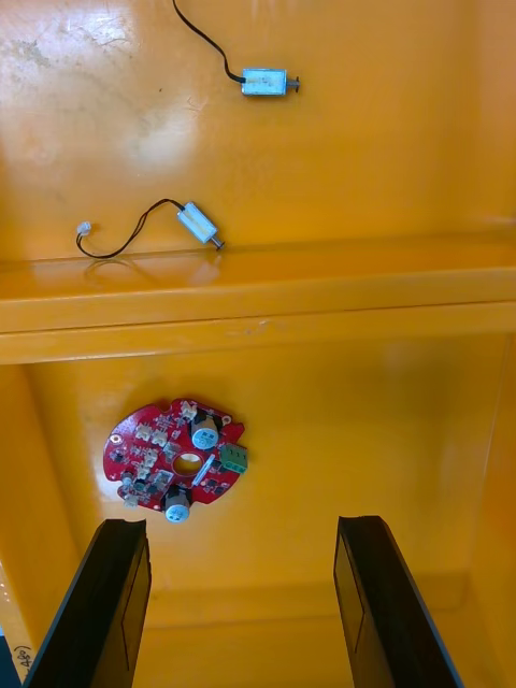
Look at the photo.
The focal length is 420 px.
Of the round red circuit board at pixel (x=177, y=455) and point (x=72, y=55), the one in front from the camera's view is point (x=72, y=55).
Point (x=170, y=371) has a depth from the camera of 26.2 cm.
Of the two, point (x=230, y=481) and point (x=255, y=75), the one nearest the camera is point (x=255, y=75).
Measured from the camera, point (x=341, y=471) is 29.2 cm away.
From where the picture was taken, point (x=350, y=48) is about 20.4 cm away.
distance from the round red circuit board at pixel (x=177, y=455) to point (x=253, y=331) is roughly 12.5 cm
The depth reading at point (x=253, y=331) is 18.6 cm.
